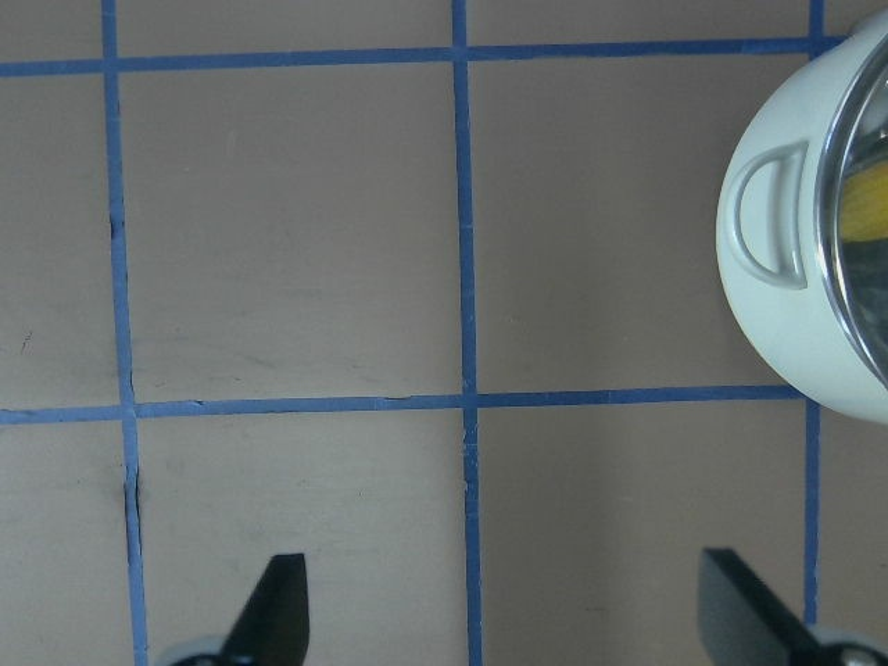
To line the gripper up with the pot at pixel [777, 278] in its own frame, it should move 154 mm to the right and 69 mm up.
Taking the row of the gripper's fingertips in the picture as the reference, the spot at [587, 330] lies above it.
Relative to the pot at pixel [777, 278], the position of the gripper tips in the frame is lower.
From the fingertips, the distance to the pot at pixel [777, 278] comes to 239 mm.
